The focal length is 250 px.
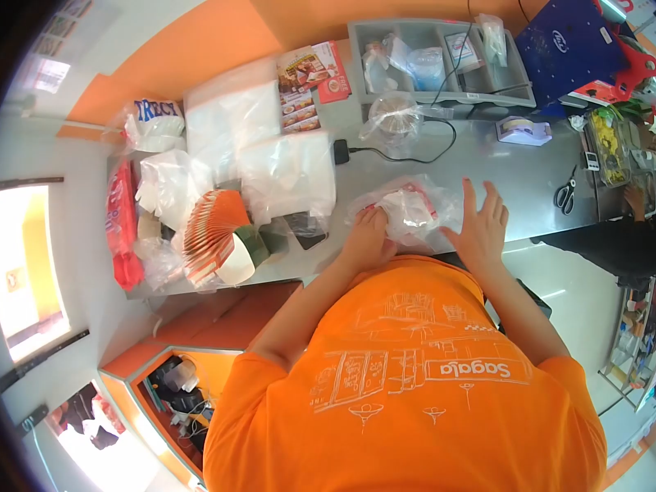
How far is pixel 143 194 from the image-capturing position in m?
0.717

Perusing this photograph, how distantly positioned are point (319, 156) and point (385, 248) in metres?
0.292

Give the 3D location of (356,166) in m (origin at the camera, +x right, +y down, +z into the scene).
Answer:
(0.106, -0.309, 0.936)

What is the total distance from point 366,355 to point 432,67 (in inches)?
23.00

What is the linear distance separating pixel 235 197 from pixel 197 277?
25.1 cm

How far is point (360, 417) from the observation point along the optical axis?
186mm

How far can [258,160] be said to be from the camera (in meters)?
0.617

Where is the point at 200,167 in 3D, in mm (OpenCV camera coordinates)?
(-396, -236, 674)

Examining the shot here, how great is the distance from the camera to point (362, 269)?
526mm

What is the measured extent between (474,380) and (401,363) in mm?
79

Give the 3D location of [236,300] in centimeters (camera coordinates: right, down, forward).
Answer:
(-59.9, 34.2, 152.1)

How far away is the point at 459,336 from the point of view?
0.831 feet

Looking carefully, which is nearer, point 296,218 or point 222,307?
point 296,218

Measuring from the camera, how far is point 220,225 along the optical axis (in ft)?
1.717

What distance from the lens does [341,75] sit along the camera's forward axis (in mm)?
585

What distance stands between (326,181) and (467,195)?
0.369 metres

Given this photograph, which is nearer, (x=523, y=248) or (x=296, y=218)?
(x=296, y=218)

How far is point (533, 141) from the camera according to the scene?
0.476 meters

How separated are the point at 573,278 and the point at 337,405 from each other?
118.15 inches

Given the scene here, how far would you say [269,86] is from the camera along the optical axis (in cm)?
57.8
